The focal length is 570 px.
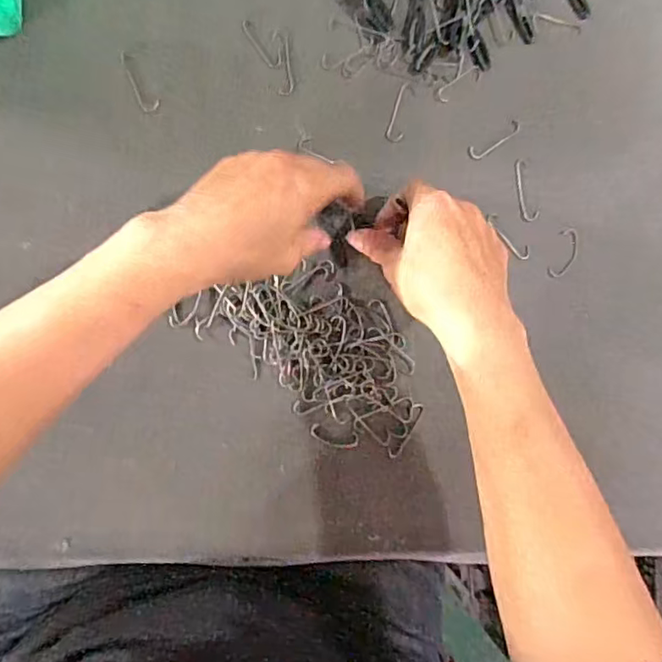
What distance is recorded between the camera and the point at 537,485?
295 mm

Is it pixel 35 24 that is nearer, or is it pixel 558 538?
pixel 558 538

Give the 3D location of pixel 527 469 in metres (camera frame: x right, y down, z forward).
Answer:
(0.096, 0.067, 0.296)

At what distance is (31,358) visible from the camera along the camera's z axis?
0.810 ft

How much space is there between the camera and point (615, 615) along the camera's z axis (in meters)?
0.289

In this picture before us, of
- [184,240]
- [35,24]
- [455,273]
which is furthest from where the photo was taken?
[35,24]

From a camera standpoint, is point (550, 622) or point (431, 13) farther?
point (431, 13)

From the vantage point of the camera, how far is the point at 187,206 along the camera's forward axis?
0.956ft

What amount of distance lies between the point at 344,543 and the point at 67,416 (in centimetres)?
19.7

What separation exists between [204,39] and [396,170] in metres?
0.161

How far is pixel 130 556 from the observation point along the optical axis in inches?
14.70

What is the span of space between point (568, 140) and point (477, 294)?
19.6 centimetres

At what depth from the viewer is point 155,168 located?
37.1 centimetres

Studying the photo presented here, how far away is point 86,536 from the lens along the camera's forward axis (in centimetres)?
36.4

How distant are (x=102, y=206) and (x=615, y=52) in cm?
39.0

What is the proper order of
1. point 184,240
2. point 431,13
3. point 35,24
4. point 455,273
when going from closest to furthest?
point 184,240 → point 455,273 → point 35,24 → point 431,13

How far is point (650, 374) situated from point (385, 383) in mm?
202

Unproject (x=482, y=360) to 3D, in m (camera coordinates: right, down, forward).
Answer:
(0.077, 0.014, 0.300)

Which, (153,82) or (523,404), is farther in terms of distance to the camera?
(153,82)

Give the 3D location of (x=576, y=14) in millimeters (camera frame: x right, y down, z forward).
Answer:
(184, -238, 420)

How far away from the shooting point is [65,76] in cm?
35.2

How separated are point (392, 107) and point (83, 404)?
0.945ft

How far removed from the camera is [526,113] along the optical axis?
1.358 feet
